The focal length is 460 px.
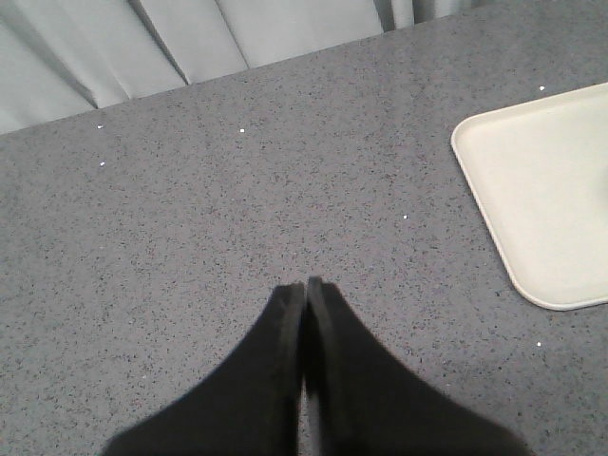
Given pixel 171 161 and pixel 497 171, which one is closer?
pixel 497 171

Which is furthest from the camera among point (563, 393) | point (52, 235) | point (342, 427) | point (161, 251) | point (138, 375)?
point (52, 235)

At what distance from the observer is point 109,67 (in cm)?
62.4

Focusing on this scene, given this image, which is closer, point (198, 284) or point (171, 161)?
point (198, 284)

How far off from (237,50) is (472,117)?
32.3cm

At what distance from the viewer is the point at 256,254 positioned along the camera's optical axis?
0.465 meters

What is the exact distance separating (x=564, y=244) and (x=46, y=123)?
0.680 m

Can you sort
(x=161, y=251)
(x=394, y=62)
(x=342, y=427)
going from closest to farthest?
1. (x=342, y=427)
2. (x=161, y=251)
3. (x=394, y=62)

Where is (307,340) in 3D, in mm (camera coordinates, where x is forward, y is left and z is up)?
(106, -1, -30)

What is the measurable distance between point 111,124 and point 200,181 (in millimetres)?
197

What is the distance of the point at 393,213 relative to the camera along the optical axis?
1.498ft

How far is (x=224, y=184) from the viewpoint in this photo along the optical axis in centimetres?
53.1

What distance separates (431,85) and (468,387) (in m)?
0.342

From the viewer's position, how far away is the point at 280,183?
1.682ft

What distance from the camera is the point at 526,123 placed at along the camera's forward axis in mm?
478

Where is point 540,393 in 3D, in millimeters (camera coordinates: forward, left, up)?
(337, -169, -134)

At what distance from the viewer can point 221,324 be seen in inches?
16.85

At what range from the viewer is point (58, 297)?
1.610 ft

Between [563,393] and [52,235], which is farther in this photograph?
[52,235]

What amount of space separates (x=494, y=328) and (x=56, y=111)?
63.4 centimetres

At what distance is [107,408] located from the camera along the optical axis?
1.333 feet

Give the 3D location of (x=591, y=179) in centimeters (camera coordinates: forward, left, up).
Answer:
(42.6, -26.0, 2.5)

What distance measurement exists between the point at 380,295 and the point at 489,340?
0.093m
